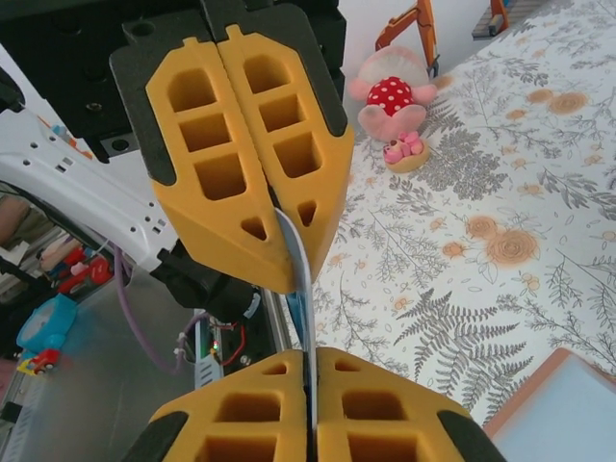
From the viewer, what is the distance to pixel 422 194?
1.595ft

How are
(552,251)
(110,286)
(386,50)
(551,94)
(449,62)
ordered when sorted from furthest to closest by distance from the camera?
1. (110,286)
2. (449,62)
3. (386,50)
4. (551,94)
5. (552,251)

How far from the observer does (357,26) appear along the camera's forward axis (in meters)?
0.646

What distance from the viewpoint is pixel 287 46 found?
0.100 meters

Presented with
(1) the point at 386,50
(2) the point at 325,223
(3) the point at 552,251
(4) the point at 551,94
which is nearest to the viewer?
(2) the point at 325,223

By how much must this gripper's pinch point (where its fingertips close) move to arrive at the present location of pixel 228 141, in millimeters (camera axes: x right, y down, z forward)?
(-22, -57, 5)

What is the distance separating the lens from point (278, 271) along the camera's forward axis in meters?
0.091

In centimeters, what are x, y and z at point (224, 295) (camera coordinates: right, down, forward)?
(-10.3, 8.0, 46.2)

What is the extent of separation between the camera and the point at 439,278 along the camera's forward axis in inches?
15.51

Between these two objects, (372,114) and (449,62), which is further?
(449,62)

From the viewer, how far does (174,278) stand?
16.31 inches

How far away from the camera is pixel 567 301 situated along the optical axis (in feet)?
1.035

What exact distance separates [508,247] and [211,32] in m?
0.362

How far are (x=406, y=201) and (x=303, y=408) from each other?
452 millimetres

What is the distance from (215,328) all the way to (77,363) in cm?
32.0

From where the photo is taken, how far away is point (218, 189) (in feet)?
0.321

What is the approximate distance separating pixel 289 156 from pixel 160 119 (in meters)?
0.032

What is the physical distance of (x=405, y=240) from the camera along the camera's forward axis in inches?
17.81

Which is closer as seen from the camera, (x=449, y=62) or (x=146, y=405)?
(x=146, y=405)

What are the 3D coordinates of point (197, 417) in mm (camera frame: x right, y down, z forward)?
(-18, 31, 62)

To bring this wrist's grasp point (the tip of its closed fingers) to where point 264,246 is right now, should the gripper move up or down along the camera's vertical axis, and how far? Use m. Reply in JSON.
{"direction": "up", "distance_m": 0.030}

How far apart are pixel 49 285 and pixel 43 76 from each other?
1.043 m

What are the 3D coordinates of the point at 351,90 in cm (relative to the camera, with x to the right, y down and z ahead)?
(7.0, -22.7, 61.8)

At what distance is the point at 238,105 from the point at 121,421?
545 mm

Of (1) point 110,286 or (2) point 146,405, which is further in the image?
(1) point 110,286

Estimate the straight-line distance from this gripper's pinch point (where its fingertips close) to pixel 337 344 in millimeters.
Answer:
327

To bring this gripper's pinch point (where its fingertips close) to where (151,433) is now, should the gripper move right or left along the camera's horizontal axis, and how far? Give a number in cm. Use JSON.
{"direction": "left", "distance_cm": 2.5}
